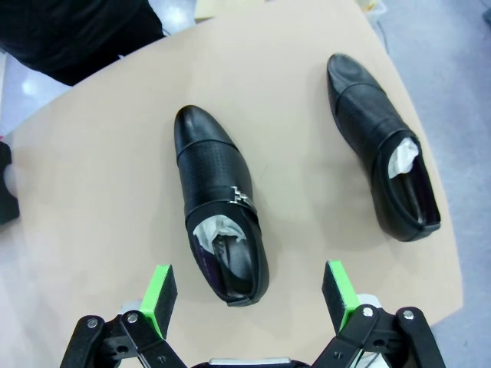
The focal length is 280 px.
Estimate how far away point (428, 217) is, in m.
0.28
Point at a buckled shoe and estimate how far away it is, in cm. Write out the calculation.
Position in the image: (218, 207)
Endpoints: (184, 212), (252, 199)
Span in the image = √((252 - 184)² + (212 - 199)²) = 69 px
Real span ≈ 7.9 cm
Distance = focal length · real span / span in the image = 280 · 7.9 / 69 = 32.1 cm
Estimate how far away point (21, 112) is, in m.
1.53
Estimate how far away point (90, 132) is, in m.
0.42
